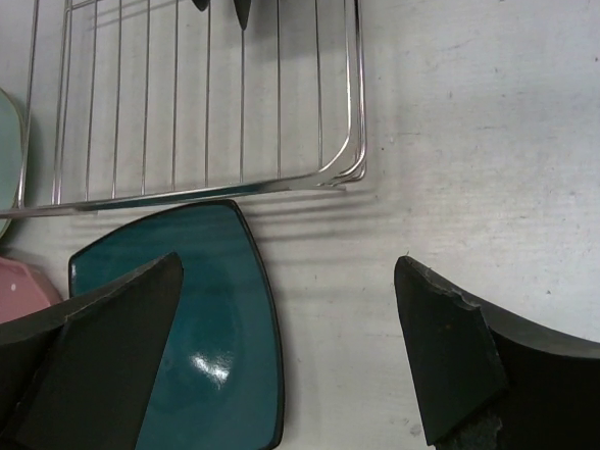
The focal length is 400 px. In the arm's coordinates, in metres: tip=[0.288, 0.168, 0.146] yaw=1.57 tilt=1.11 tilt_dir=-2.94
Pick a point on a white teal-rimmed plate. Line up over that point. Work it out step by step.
White teal-rimmed plate: at (3, 149)
Going straight down, the gripper lands at: (368, 278)
Offset right in the image ≈ -0.378 m
Offset up in the image ≈ 0.136 m
Image right, in the arm's axes = (cos(yaw), sin(yaw)) = (cos(1.57), sin(1.57)) = (0.001, 1.000)
Image up, in the arm's axes = (-sin(yaw), cos(yaw)) = (-1.000, 0.001)
Move = offset right × image right + offset up × image up = -0.378 × (0.001, 1.000) + 0.136 × (-1.000, 0.001) = (-0.136, -0.378) m
Goal = tip + move = (0.288, 0.168) + (-0.136, -0.378) = (0.152, -0.210) m
Distance to move = √((-0.136)² + (-0.378)²) = 0.402 m
Already lined up (within 0.02 m)? 0.402 ≥ 0.02, so no
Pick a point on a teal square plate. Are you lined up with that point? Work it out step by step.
Teal square plate: at (216, 399)
Going straight down, the gripper lands at: (368, 278)
Offset right in the image ≈ -0.105 m
Offset up in the image ≈ -0.083 m
Image right, in the arm's axes = (cos(yaw), sin(yaw)) = (cos(1.57), sin(1.57)) = (0.001, 1.000)
Image up, in the arm's axes = (-sin(yaw), cos(yaw)) = (-1.000, 0.001)
Move = offset right × image right + offset up × image up = -0.105 × (0.001, 1.000) + (-0.083) × (-1.000, 0.001) = (0.083, -0.105) m
Goal = tip + move = (0.288, 0.168) + (0.083, -0.105) = (0.371, 0.063) m
Distance to move = √(0.083² + (-0.105)²) = 0.134 m
Lined up (within 0.02 m)? 0.134 ≥ 0.02, so no
